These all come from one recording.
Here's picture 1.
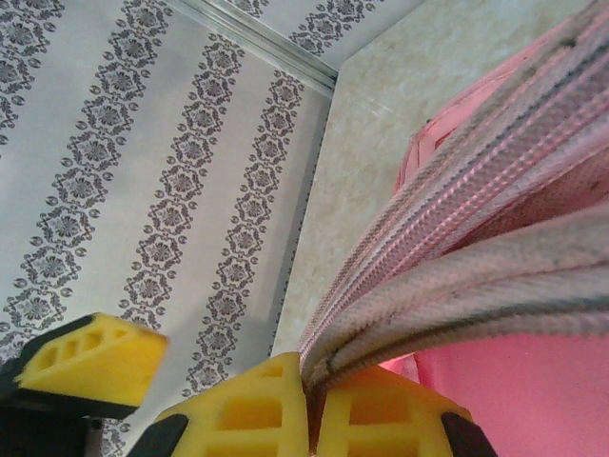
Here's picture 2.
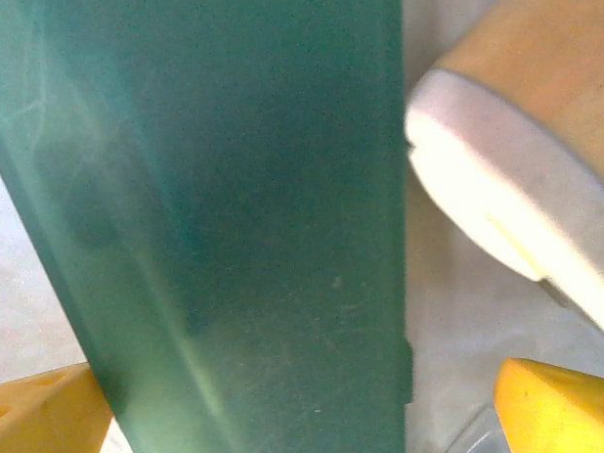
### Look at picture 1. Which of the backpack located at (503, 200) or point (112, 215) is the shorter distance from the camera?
the backpack located at (503, 200)

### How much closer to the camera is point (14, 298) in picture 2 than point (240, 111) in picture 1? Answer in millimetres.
581mm

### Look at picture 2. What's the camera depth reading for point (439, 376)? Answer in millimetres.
120mm

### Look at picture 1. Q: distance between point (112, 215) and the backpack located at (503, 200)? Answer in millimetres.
601mm

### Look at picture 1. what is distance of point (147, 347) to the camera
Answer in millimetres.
167mm

